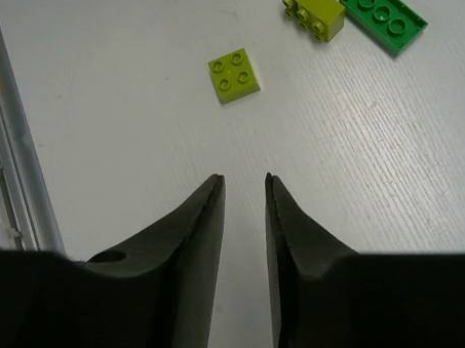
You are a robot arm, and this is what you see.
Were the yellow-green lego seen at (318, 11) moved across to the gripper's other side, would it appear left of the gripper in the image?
yes
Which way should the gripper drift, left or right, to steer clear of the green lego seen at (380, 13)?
left
